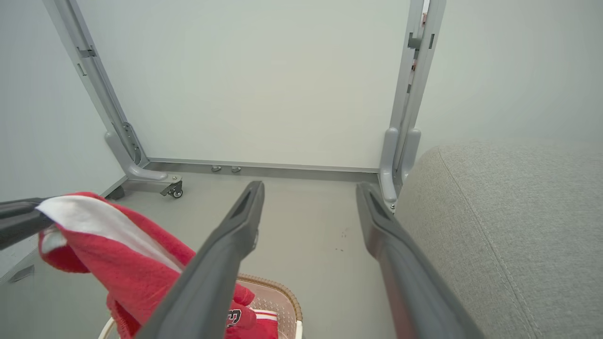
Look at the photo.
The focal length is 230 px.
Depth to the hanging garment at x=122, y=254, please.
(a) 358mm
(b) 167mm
b
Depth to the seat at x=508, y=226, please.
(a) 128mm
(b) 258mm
b
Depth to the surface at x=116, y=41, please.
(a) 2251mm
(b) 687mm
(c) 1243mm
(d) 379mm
b
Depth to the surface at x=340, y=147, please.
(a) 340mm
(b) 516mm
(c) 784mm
c
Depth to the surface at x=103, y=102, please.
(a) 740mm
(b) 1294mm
a
